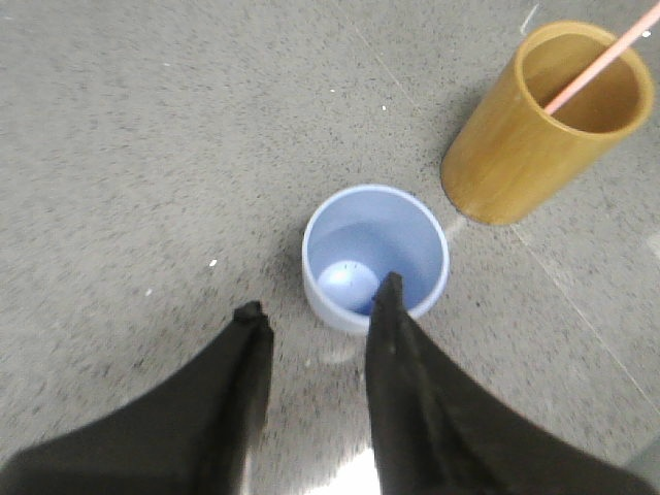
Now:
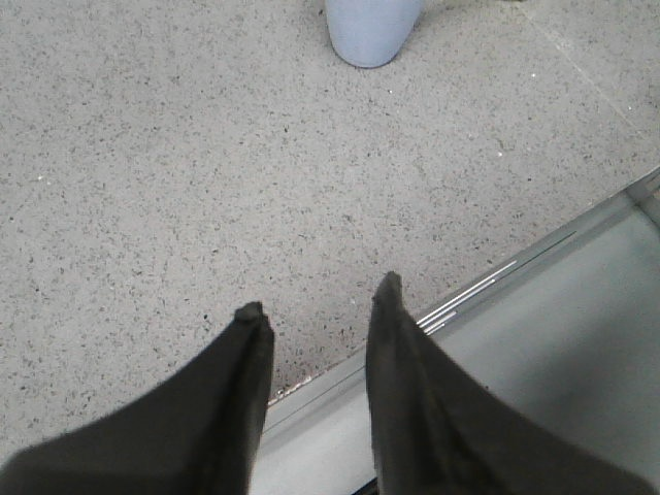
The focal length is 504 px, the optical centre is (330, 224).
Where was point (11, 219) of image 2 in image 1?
out of view
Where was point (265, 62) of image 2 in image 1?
hidden
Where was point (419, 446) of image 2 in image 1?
on the gripper
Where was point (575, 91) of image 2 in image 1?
[576, 341]
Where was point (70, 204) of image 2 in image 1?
out of view
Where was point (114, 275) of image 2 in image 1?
out of view
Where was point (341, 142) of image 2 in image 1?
[326, 436]
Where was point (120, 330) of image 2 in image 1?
out of view
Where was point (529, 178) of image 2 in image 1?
hidden
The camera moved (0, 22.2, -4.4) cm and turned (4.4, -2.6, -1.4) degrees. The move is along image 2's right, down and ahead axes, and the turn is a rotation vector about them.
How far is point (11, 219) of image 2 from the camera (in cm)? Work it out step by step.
In image 1: out of view, so can't triangulate
Depth ≈ 32.2 cm
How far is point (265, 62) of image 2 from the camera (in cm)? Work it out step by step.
In image 1: hidden, so can't triangulate
Depth ≈ 38.9 cm
